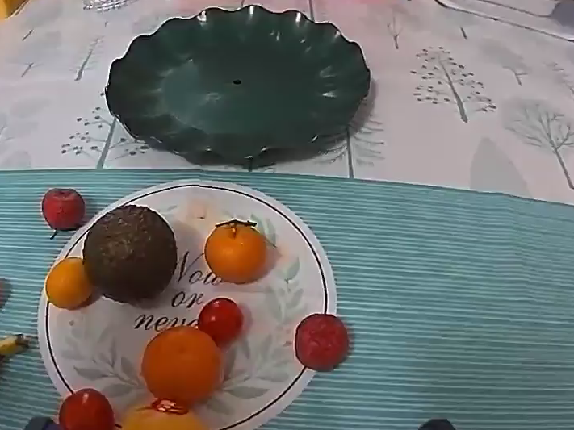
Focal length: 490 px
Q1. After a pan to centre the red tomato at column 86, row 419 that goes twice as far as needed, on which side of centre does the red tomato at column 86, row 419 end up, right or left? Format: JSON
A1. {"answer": "right"}

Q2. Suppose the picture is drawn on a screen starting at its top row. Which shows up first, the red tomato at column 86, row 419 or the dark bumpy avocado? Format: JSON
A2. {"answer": "the dark bumpy avocado"}

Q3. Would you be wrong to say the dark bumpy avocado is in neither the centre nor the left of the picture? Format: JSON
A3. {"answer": "yes"}

